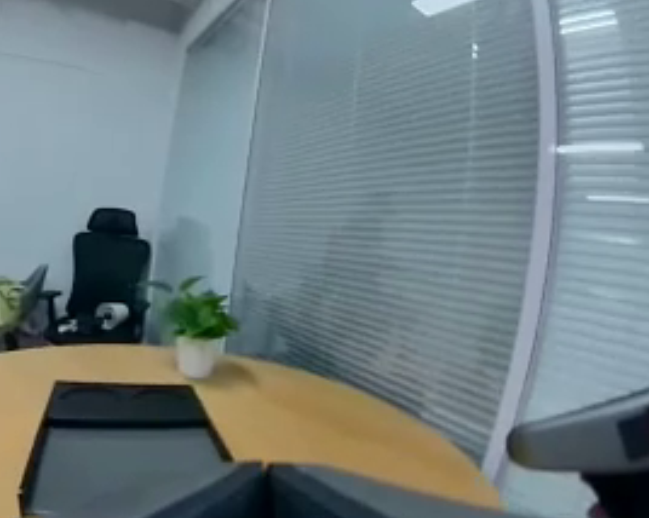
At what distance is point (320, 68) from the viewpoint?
1164 mm

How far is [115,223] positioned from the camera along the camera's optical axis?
6.911 ft

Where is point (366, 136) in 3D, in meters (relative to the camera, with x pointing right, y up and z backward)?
(0.121, 0.335, -0.995)

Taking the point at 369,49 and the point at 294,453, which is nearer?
the point at 294,453

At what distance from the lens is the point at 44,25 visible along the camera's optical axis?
1.803 meters

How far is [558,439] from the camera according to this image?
0.158 metres

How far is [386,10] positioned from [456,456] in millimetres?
1120

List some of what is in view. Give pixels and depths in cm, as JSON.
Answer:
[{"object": "black lid", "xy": [115, 432], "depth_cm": 35.3}]

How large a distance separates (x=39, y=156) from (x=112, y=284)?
3.256ft

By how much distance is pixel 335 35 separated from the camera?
112.0 cm

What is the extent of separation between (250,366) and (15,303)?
58.30 inches

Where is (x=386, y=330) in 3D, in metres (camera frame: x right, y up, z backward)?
(0.153, -0.173, -0.891)

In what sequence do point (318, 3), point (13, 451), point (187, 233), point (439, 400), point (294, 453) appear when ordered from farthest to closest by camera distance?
point (187, 233)
point (318, 3)
point (439, 400)
point (294, 453)
point (13, 451)

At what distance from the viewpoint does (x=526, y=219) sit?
2.199 ft

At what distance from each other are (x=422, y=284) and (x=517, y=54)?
20.95 inches

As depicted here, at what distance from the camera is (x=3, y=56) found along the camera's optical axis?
5.427ft

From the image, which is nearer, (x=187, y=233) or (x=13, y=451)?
(x=13, y=451)

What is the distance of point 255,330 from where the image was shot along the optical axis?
1296 mm
